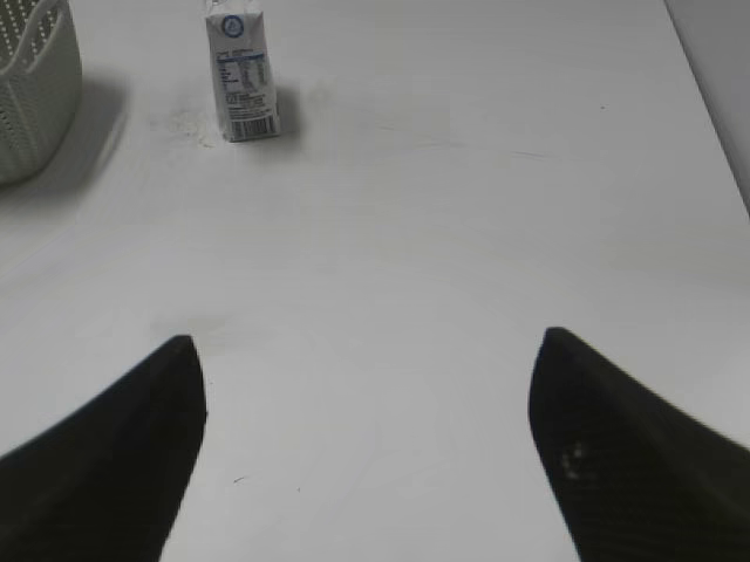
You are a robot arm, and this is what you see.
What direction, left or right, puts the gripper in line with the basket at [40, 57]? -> Left.
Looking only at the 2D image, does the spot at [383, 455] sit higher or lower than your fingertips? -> Lower.
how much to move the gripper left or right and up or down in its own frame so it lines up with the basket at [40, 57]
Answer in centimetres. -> 19.9 cm left / 3.9 cm up.
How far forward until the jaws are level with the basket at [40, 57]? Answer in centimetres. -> 28.4 cm.
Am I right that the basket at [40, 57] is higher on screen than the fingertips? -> Yes.
